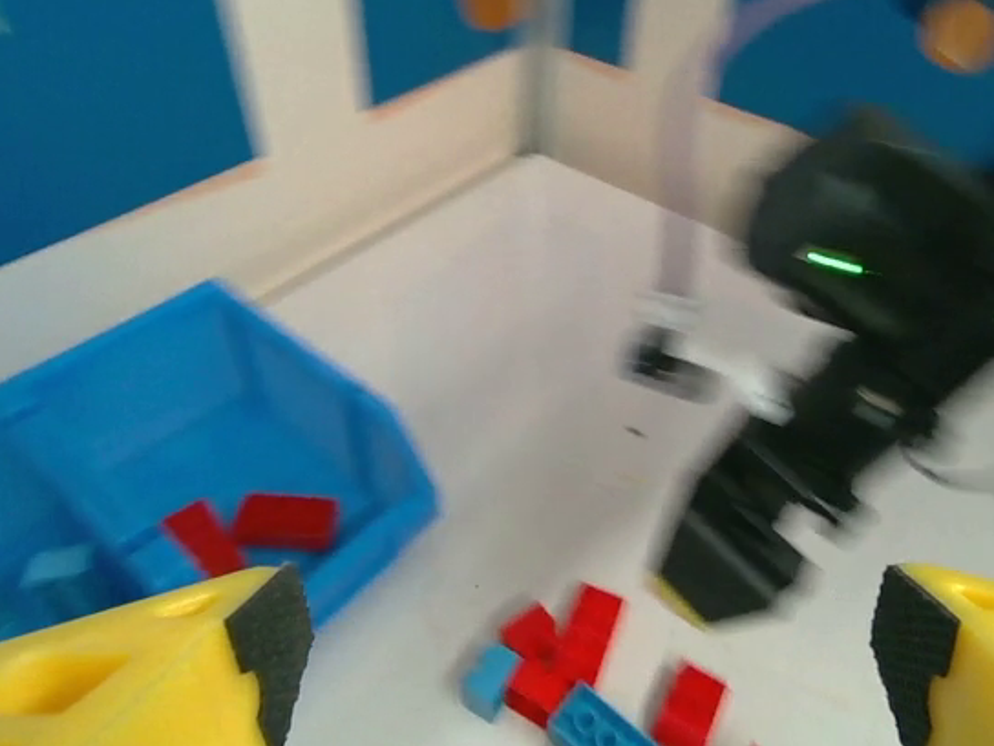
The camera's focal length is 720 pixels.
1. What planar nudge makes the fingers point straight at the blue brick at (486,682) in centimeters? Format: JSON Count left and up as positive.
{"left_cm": 5.4, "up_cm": -28.8}
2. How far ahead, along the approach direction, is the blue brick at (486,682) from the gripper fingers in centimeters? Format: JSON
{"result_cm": 21.7}
